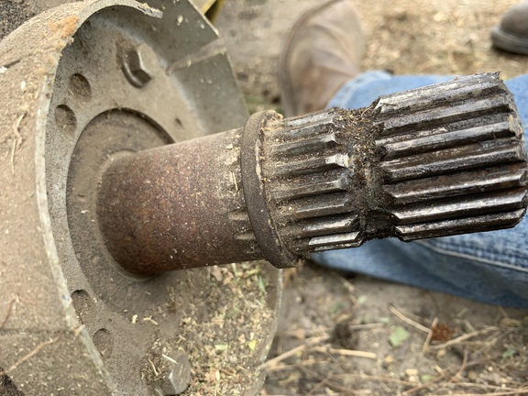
* **object width the splined shaft at pixel (330,180):** 3.7 cm.
* **object length the splined shaft at pixel (330,180):** 12.0 cm.
